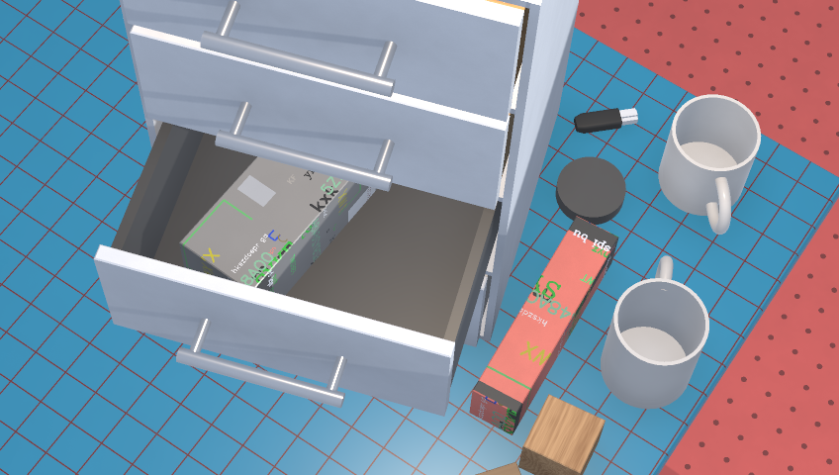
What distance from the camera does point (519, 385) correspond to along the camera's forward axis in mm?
1389

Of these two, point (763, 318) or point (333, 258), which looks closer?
point (333, 258)

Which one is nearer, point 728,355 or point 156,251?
point 156,251

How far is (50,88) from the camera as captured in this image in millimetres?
1559

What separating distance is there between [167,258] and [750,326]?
1.594 ft

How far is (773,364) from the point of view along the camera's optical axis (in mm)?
2399

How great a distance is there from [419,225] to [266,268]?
0.481 feet

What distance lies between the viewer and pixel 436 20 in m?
1.052

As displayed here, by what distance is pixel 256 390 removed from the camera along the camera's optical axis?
4.706 feet

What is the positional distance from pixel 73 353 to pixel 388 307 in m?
0.286

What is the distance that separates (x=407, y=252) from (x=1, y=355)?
0.353 meters

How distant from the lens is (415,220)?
1364mm

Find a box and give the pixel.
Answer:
[543, 326]

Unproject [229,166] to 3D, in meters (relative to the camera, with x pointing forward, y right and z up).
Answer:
(1.381, -0.148, 0.055)

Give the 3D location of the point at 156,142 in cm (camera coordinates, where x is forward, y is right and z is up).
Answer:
(128.8, -19.1, 6.9)

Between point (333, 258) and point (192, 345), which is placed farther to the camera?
point (333, 258)

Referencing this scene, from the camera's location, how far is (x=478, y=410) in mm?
1414

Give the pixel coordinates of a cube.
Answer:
(561, 439)

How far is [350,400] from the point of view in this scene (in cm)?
143.3
